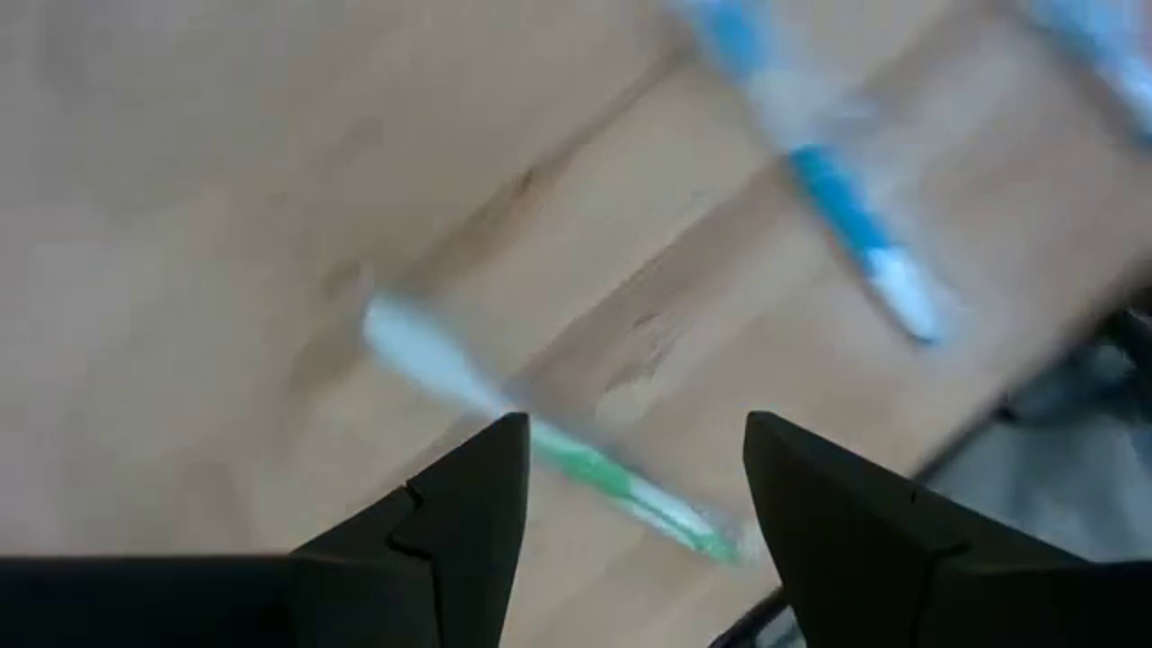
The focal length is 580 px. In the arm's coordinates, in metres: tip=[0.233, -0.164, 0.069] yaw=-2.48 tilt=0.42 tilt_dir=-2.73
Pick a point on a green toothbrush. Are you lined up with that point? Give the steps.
Green toothbrush: pixel (414, 344)
Going straight down, the gripper lands at: (516, 295)
Error right in the image: about -0.030 m
Error up in the image: about -0.008 m
Image right, in the arm's axes = (cos(yaw), sin(yaw)) = (cos(-2.48), sin(-2.48)) = (-0.789, -0.614)
Image up, in the arm's axes = (-sin(yaw), cos(yaw)) = (0.614, -0.789)
Move = error right * image right + error up * image up = -0.030 * (-0.789, -0.614) + (-0.008) * (0.614, -0.789) = (0.019, 0.025) m
Goal = tip + move = (0.233, -0.164) + (0.019, 0.025) = (0.252, -0.139) m
Length of the move = sqrt(0.019^2 + 0.025^2) = 0.031 m
Lined up (within 0.02 m)? 0.031 >= 0.02, so no
